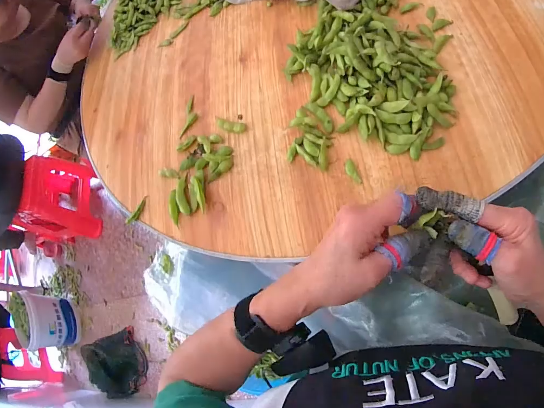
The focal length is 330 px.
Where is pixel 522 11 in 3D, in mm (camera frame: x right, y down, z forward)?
(334, -274, 309)

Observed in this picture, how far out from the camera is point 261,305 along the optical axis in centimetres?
29.3

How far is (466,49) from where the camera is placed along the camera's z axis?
1.102 ft

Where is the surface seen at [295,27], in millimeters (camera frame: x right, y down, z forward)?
(22, -258, 444)

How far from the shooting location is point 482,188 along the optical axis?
30.7cm

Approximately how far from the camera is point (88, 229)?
1520mm

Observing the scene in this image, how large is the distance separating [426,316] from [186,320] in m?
0.318

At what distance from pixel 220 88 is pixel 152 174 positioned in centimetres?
16.3

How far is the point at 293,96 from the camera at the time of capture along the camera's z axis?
419mm

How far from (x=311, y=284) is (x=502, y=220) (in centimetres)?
16.8

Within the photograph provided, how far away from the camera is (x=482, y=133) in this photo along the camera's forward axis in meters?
0.316

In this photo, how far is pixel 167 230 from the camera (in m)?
0.454

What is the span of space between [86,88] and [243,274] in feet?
1.793

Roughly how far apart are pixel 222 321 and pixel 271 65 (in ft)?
1.101

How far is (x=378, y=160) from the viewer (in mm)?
359

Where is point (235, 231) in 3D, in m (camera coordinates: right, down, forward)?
(-0.046, 0.034, 0.412)

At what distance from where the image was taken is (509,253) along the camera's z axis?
8.18 inches
